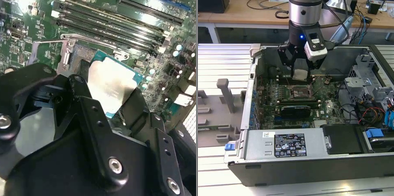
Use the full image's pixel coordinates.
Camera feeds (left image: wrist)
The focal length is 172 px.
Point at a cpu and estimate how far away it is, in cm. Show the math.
Pixel: (112, 85)
Edges: (89, 66), (127, 98)
Size in pixels = sqrt((127 - 89)^2 + (98 - 66)^2) = 50 px
Real size ≈ 4.3 cm
Depth = focal length * real size / size in pixels = 172 * 4.3 / 50 = 14.8 cm
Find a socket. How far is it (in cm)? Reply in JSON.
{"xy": [76, 57], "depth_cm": 25.5}
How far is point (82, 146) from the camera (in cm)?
7.2
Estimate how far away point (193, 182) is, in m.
0.09
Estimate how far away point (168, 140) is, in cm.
9.5
